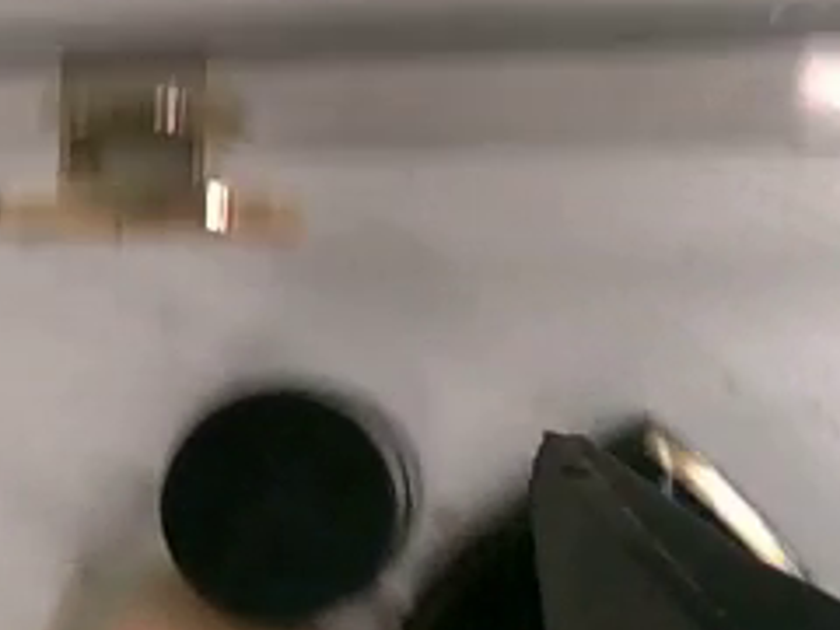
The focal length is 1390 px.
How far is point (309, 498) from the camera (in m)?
0.25
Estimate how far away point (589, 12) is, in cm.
27.5
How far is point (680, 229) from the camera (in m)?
0.27
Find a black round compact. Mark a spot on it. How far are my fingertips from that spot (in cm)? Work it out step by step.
Where the fingertips would meet: pixel (238, 473), depth ≈ 14.9 cm
Black round compact: pixel (292, 484), depth ≈ 25.2 cm
Forward = object depth - fingertip depth = 25.2 - 14.9 = 10.3 cm
Right of the fingertips ≈ 0.6 cm
Down from the fingertips ≈ 1.5 cm
Straight-line distance = √(forward² + right² + down²) = √(10.3² + 0.6² + 1.5²) = 10.4 cm
